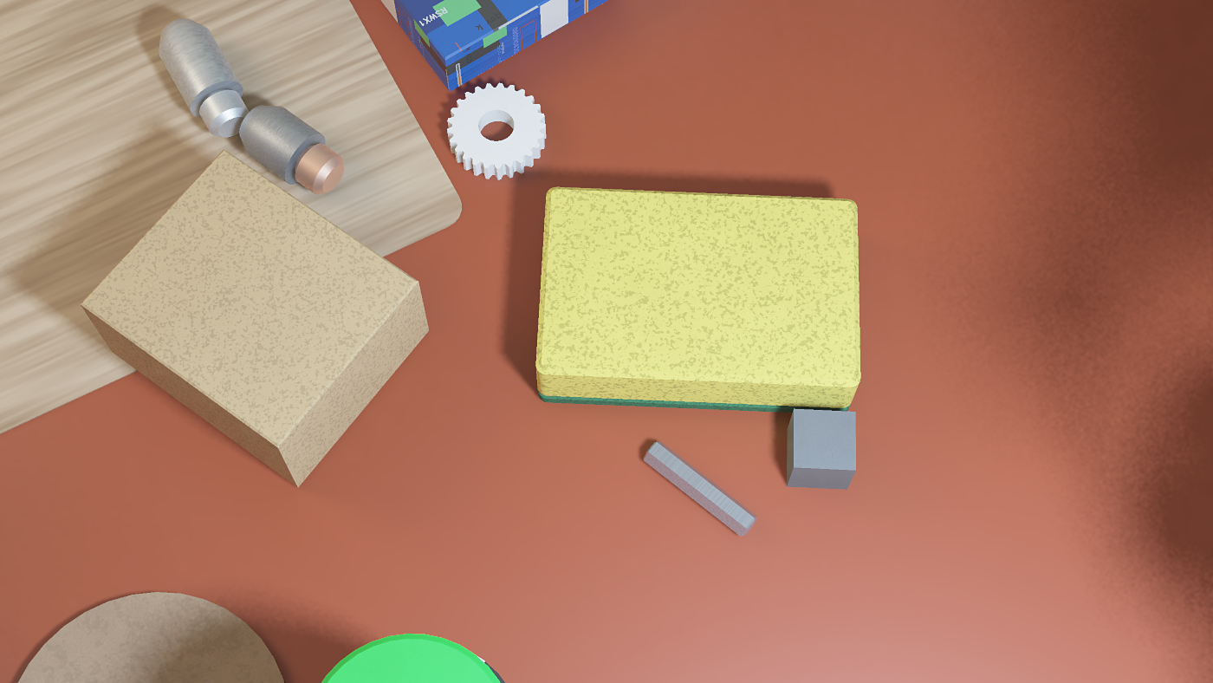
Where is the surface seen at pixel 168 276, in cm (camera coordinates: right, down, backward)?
(-15.2, -2.2, -59.1)

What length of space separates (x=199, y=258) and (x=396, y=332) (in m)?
0.073

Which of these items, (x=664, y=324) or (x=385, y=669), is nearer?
(x=385, y=669)

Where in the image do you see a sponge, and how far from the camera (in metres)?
[698,301], 0.606 metres

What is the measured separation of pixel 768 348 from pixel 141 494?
0.754 ft

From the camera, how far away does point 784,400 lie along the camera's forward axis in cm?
61.0

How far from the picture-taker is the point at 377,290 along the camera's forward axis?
23.24 inches

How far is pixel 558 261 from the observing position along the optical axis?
2.007ft

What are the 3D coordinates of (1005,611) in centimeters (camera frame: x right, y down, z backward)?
(14.0, 9.4, -59.6)

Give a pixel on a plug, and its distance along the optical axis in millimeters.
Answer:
(290, 148), 637 millimeters

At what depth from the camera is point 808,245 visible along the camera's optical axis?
0.615 metres

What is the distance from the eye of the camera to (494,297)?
0.640m

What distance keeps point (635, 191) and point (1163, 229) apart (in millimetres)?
206

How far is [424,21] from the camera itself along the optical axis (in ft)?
2.158

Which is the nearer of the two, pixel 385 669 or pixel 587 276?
pixel 385 669

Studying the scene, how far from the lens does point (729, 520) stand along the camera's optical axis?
60.0 centimetres

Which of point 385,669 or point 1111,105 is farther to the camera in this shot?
point 1111,105

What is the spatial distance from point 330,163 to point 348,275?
6.5 centimetres

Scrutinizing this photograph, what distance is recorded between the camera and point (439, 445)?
0.617 m
